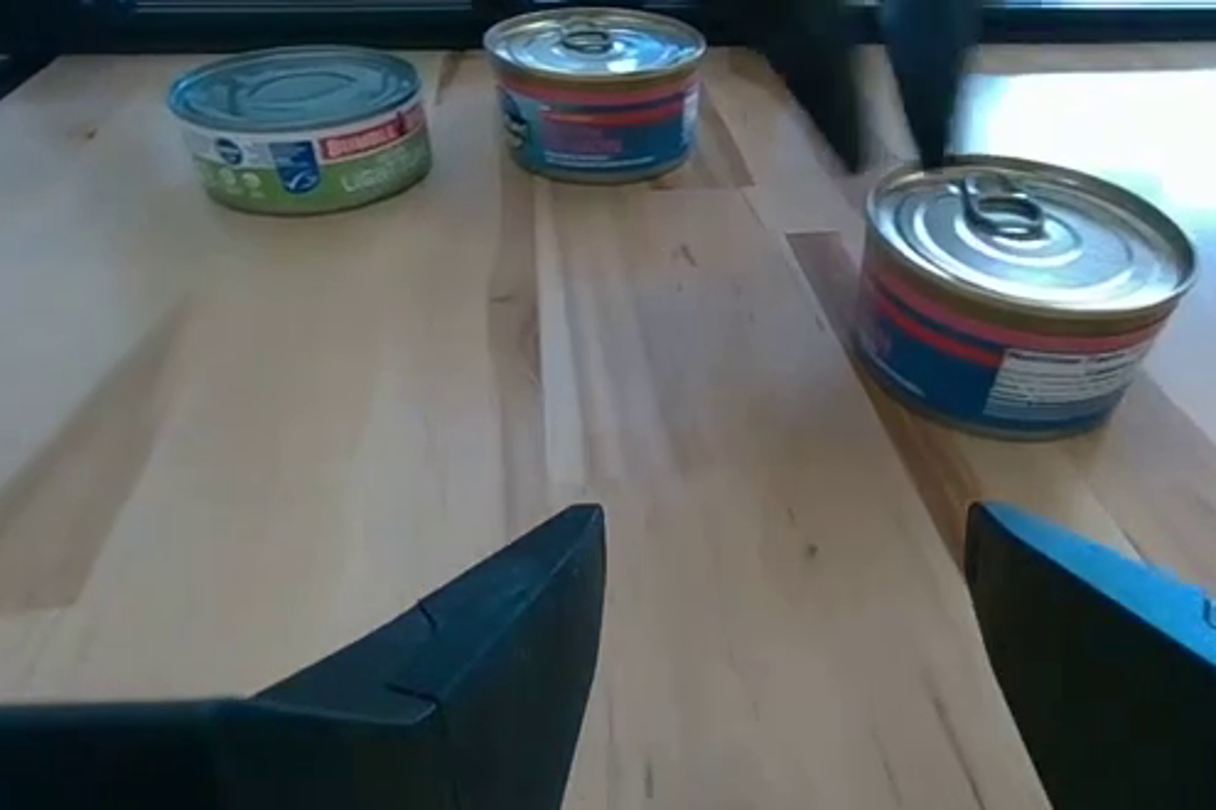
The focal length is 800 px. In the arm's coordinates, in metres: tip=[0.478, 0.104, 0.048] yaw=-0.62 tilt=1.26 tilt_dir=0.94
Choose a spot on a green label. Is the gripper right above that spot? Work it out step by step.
Green label: pixel (323, 187)
Going straight down, the gripper lands at: (774, 747)
Offset right in the picture ≈ -0.152 m
Offset up in the picture ≈ 0.192 m
Picture right, in the arm's axes = (cos(yaw), sin(yaw)) = (cos(-0.62), sin(-0.62)) = (0.814, -0.581)
Picture up, in the arm's axes = (-sin(yaw), cos(yaw)) = (0.581, 0.814)
Move = offset right × picture right + offset up × picture up = -0.152 × (0.814, -0.581) + 0.192 × (0.581, 0.814) = (-0.012, 0.245) m
Target = tip + move = (0.478, 0.104) + (-0.012, 0.245) = (0.466, 0.349) m
Length of the move = √((-0.012)² + 0.245²) = 0.245 m
Lined up (within 0.02 m)? 0.245 ≥ 0.02, so no
